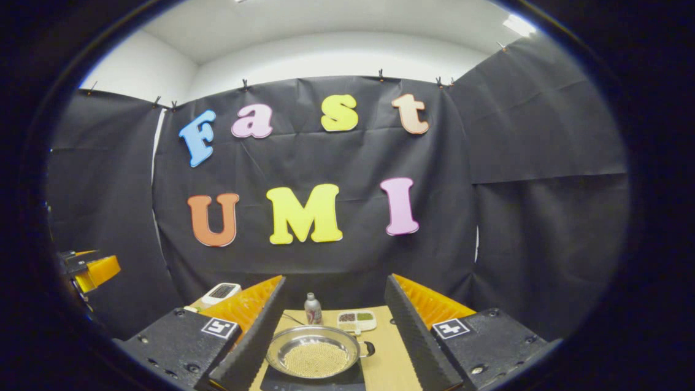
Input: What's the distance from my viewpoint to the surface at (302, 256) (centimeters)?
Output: 91.7 centimeters.
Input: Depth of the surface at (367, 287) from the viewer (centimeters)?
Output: The depth is 91.7 centimeters.
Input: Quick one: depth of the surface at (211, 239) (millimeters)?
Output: The camera is 875 millimeters from the surface at (211, 239).
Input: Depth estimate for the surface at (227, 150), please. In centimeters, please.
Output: Roughly 96.4 centimeters from the viewpoint.
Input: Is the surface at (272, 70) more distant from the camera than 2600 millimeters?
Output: nope
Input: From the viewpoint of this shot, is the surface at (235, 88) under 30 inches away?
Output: nope
